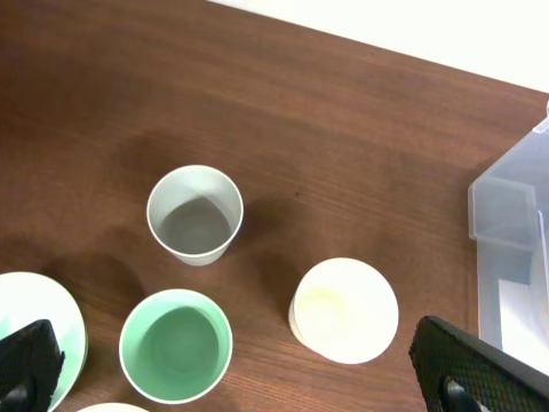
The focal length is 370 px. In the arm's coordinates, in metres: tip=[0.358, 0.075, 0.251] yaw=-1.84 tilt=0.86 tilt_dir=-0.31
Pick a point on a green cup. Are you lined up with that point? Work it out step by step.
Green cup: pixel (176, 331)
Spot straight below the gripper: (224, 354)
Error right in the image ≈ -0.043 m
Error up in the image ≈ 0.021 m
Image right, in the arm's axes = (cos(yaw), sin(yaw)) = (cos(-1.84), sin(-1.84)) = (-0.266, -0.964)
Image up, in the arm's axes = (-sin(yaw), cos(yaw)) = (0.964, -0.266)
Move = error right * image right + error up * image up = -0.043 * (-0.266, -0.964) + 0.021 * (0.964, -0.266) = (0.032, 0.036) m
New position = tip + move = (0.358, 0.075) + (0.032, 0.036) = (0.390, 0.111) m
Length of the move = sqrt(0.032^2 + 0.036^2) = 0.048 m
Lined up (within 0.02 m)? 0.048 >= 0.02, so no
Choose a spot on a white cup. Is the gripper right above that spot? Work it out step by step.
White cup: pixel (195, 201)
Spot straight below the gripper: (224, 354)
Error right in the image ≈ -0.031 m
Error up in the image ≈ 0.139 m
Image right, in the arm's axes = (cos(yaw), sin(yaw)) = (cos(-1.84), sin(-1.84)) = (-0.266, -0.964)
Image up, in the arm's axes = (-sin(yaw), cos(yaw)) = (0.964, -0.266)
Move = error right * image right + error up * image up = -0.031 * (-0.266, -0.964) + 0.139 * (0.964, -0.266) = (0.142, -0.007) m
New position = tip + move = (0.358, 0.075) + (0.142, -0.007) = (0.500, 0.068) m
Length of the move = sqrt(0.142^2 + (-0.007)^2) = 0.142 m
Lined up (within 0.02 m)? 0.142 >= 0.02, so no
